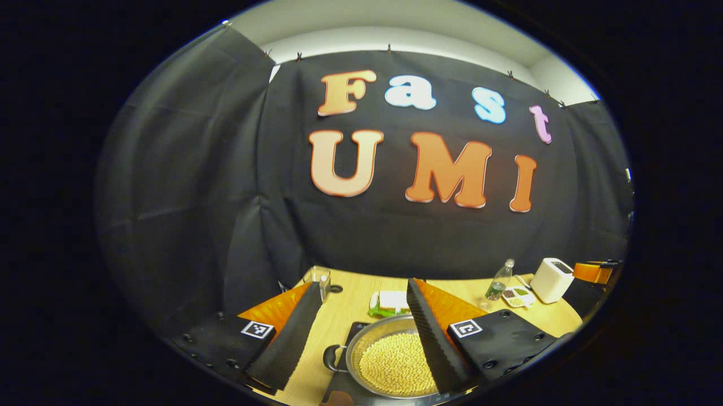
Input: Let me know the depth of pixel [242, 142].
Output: 617 millimetres
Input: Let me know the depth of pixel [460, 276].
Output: 673 millimetres
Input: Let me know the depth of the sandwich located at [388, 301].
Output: 482 millimetres
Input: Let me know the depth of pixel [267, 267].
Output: 745 millimetres
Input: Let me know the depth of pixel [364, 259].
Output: 794 millimetres
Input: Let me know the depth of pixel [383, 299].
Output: 496 millimetres
